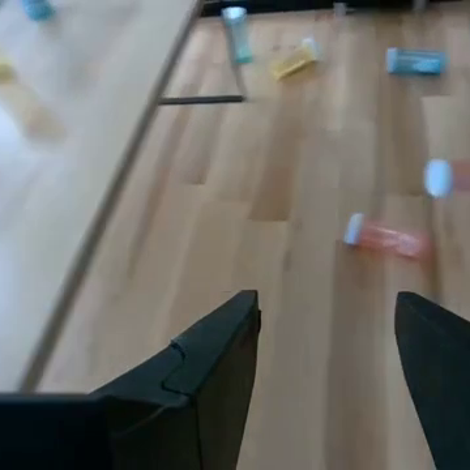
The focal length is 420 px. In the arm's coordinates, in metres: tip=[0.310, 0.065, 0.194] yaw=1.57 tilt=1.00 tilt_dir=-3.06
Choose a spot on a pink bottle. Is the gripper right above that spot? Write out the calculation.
Pink bottle: pixel (370, 235)
Going straight down, the gripper lands at: (354, 456)
Gap right in the picture ≈ 0.027 m
Gap up in the picture ≈ 0.174 m
Picture right, in the arm's axes = (cos(yaw), sin(yaw)) = (cos(1.57), sin(1.57)) = (0.001, 1.000)
Picture up, in the arm's axes = (-sin(yaw), cos(yaw)) = (-1.000, 0.001)
Move = gap right × picture right + gap up × picture up = 0.027 × (0.001, 1.000) + 0.174 × (-1.000, 0.001) = (-0.174, 0.027) m
Target = tip + move = (0.310, 0.065) + (-0.174, 0.027) = (0.136, 0.092) m
Length of the move = √((-0.174)² + 0.027²) = 0.176 m
Lined up (within 0.02 m)? 0.176 ≥ 0.02, so no
